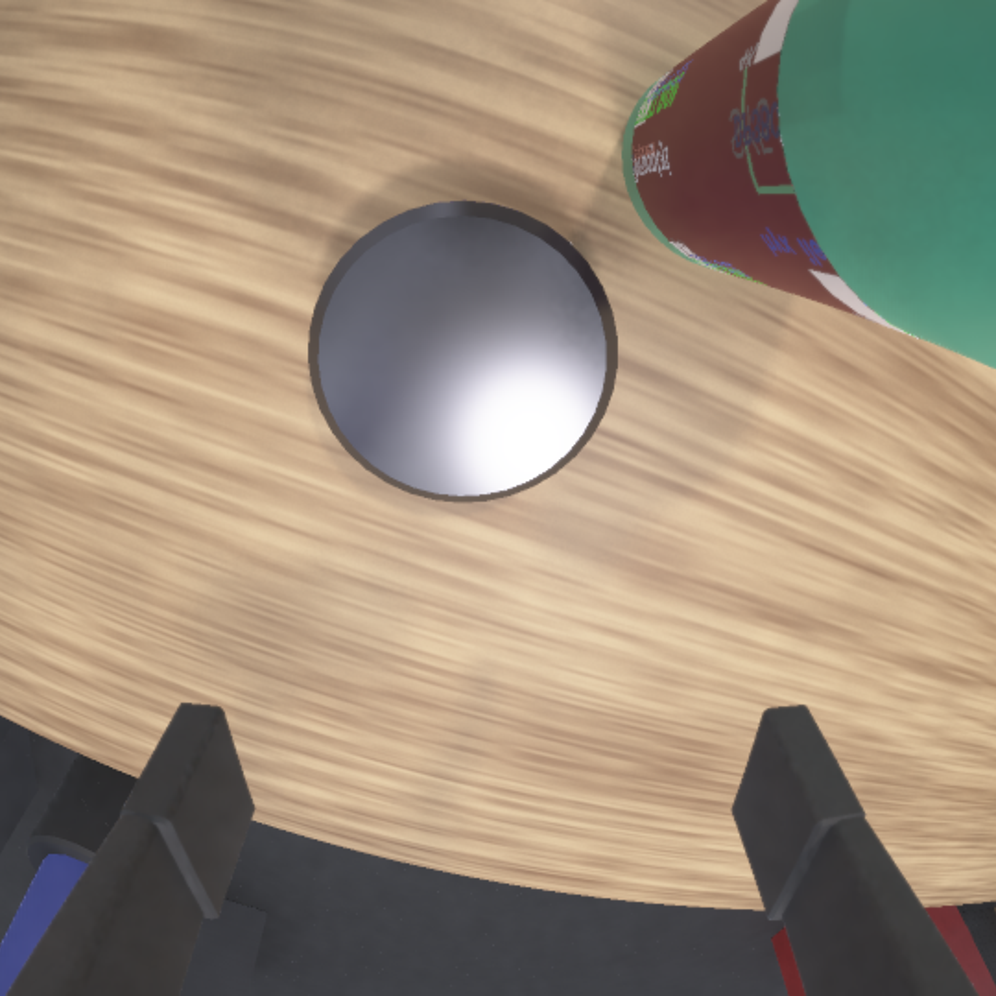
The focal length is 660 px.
**Tell me which way, left or right, the TCP should go for point (408, 0).
(1) right
(2) left**
2

**Should the TCP slide left or right to align with the bottle?
(1) right
(2) left**
1

**How far are the gripper fingertips from the can?
(1) 17.4 centimeters
(2) 11.7 centimeters
(3) 25.7 centimeters**
2

**Check the wrist cam and decide if the hand goes up or down to aim at the bottle.
(1) up
(2) down**
1

